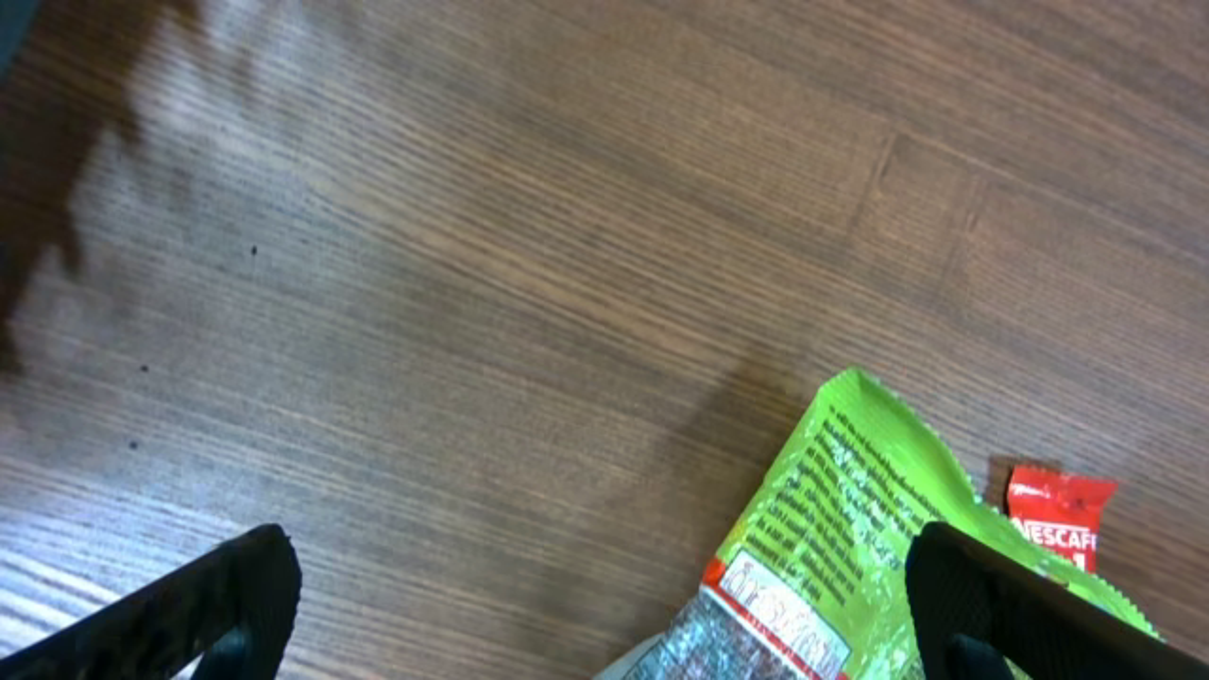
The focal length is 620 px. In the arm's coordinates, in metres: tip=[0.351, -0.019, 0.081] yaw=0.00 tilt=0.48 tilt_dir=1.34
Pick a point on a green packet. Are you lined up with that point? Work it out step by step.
Green packet: at (800, 611)
Going straight down, the gripper lands at: (568, 455)
Offset right in the image ≈ 0.062 m
Offset up in the image ≈ -0.038 m
Image right, in the arm's axes = (cos(yaw), sin(yaw)) = (cos(0.00), sin(0.00)) = (1.000, 0.000)
Image up, in the arm's axes = (-sin(yaw), cos(yaw)) = (0.000, 1.000)
Move = offset right × image right + offset up × image up = 0.062 × (1.000, 0.000) + (-0.038) × (0.000, 1.000) = (0.062, -0.038) m
New position = tip + move = (0.351, -0.019) + (0.062, -0.038) = (0.413, -0.057) m
Length of the move = √(0.062² + (-0.038)²) = 0.073 m
Lined up (within 0.02 m)? 0.073 ≥ 0.02, so no
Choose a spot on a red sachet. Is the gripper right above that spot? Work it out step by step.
Red sachet: at (1055, 499)
Going straight down, the gripper lands at: (568, 455)
Offset right in the image ≈ 0.164 m
Offset up in the image ≈ -0.017 m
Image right, in the arm's axes = (cos(yaw), sin(yaw)) = (cos(0.00), sin(0.00)) = (1.000, 0.000)
Image up, in the arm's axes = (-sin(yaw), cos(yaw)) = (0.000, 1.000)
Move = offset right × image right + offset up × image up = 0.164 × (1.000, 0.000) + (-0.017) × (0.000, 1.000) = (0.164, -0.017) m
New position = tip + move = (0.351, -0.019) + (0.164, -0.017) = (0.515, -0.036) m
Length of the move = √(0.164² + (-0.017)²) = 0.165 m
Lined up (within 0.02 m)? 0.165 ≥ 0.02, so no
